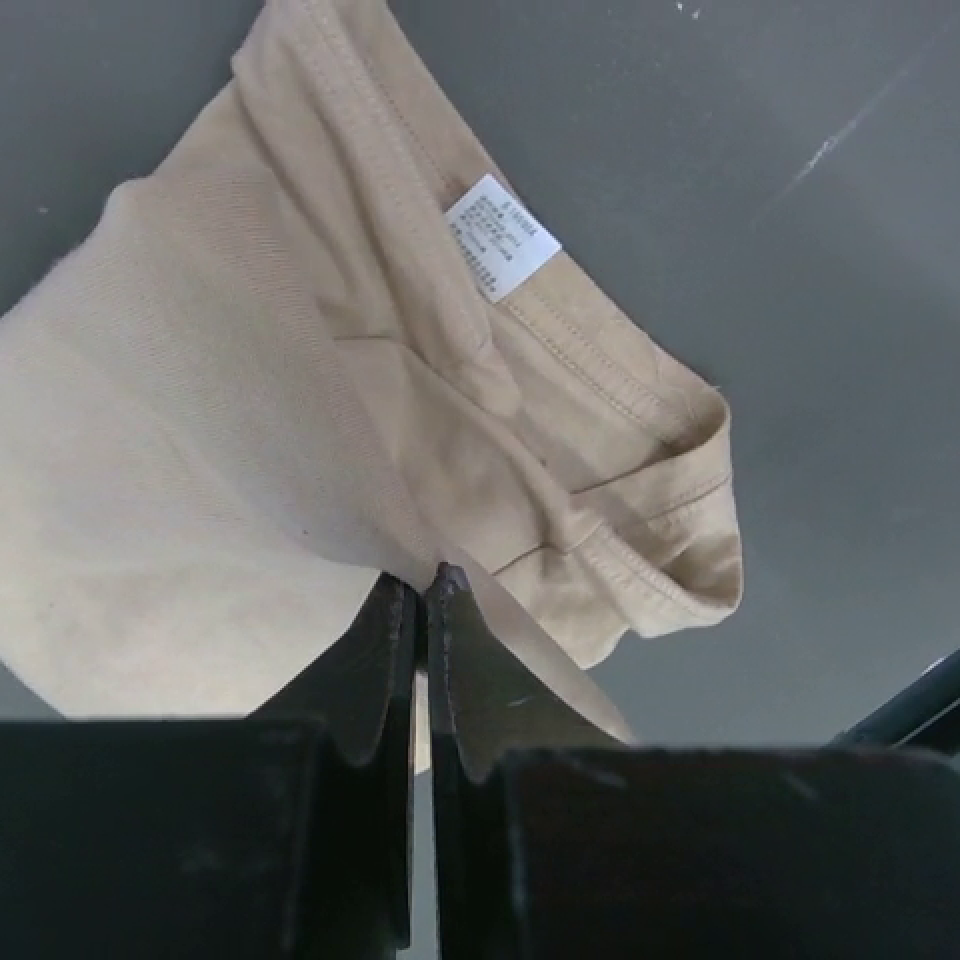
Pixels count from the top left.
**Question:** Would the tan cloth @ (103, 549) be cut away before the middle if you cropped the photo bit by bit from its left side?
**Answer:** yes

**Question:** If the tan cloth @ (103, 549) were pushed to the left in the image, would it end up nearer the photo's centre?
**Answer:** no

